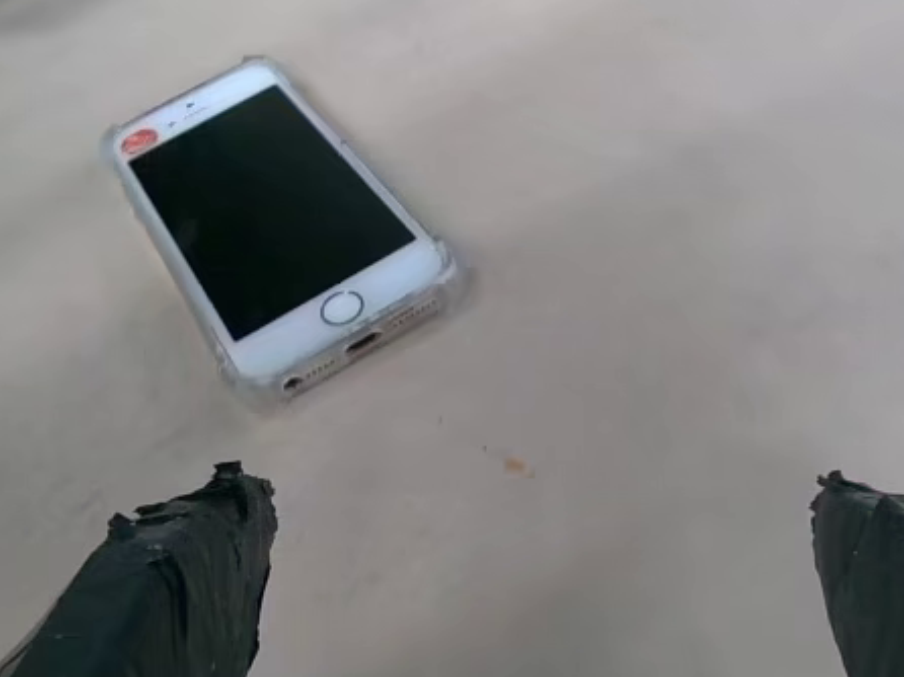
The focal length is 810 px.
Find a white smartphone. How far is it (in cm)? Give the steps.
Location: (296, 258)
Edges: (175, 277), (369, 171)
Size in pixels = √((369 − 175)² + (277 − 171)²) = 221 px
Actual size ≈ 5.8 cm
Depth = focal length × actual size / size in pixels = 810 × 5.8 / 221 = 21.3 cm
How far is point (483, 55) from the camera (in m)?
0.235
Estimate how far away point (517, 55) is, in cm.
23.2
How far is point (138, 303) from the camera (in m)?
0.210
